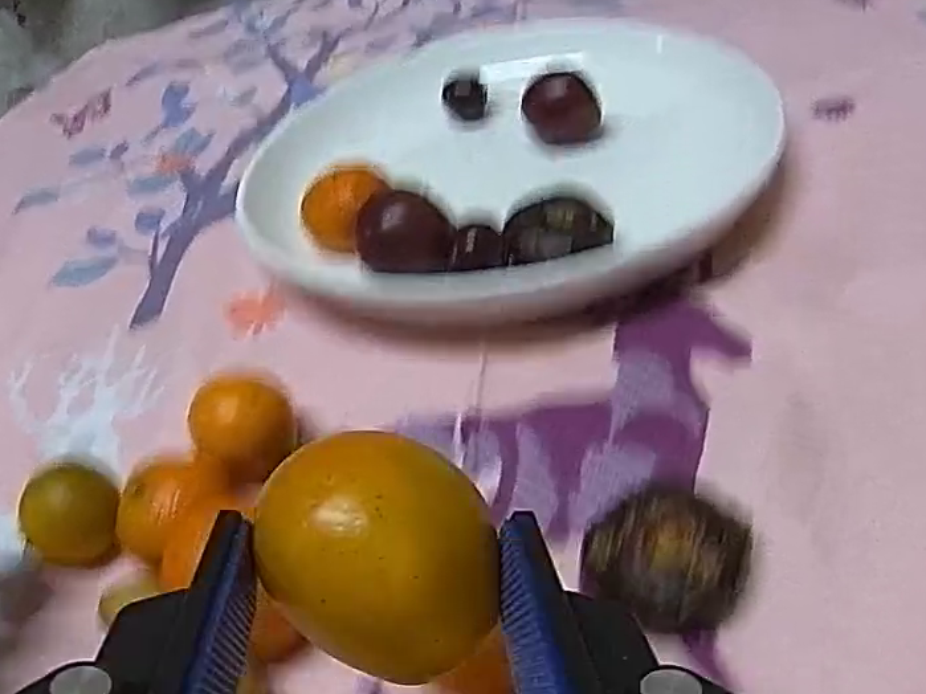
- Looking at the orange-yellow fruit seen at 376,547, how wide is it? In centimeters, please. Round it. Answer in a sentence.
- Width-wise, the orange-yellow fruit seen at 376,547 comes in at 4 centimeters.
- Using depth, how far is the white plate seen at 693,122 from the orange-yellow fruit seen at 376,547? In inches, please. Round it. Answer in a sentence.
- Taking depth into account, the white plate seen at 693,122 and the orange-yellow fruit seen at 376,547 are 13 inches apart.
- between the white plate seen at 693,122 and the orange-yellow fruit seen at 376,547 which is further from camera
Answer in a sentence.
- Checking the white plate seen at 693,122 against the orange-yellow fruit seen at 376,547, the farther from the camera turns out to be the white plate.
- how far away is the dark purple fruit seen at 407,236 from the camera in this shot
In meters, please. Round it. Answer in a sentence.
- Measured from the camera, the dark purple fruit seen at 407,236 is 0.31 meters away.
